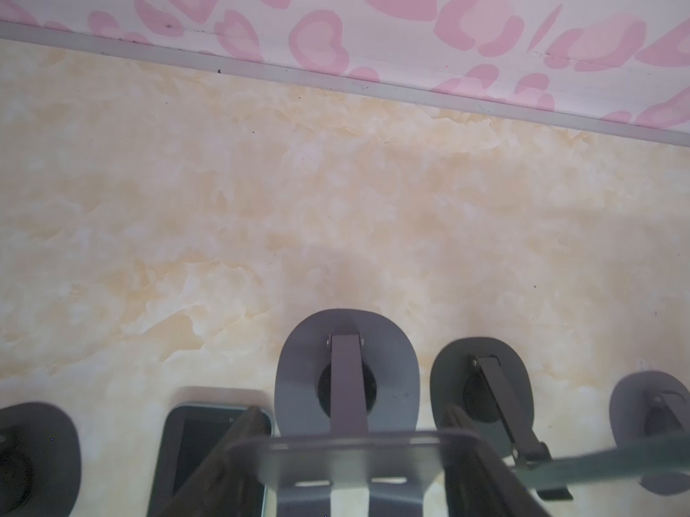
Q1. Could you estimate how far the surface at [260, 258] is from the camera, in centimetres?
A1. The camera is 23.3 centimetres from the surface at [260, 258].

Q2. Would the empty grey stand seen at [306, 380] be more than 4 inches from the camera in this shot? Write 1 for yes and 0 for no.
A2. 1

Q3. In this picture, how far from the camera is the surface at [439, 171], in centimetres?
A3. It's 26.5 centimetres away.

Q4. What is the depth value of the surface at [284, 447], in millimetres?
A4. It's roughly 63 millimetres from the lens.

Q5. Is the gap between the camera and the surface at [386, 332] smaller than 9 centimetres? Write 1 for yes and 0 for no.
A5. 0

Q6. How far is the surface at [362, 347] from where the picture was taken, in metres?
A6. Estimated at 0.168 metres.

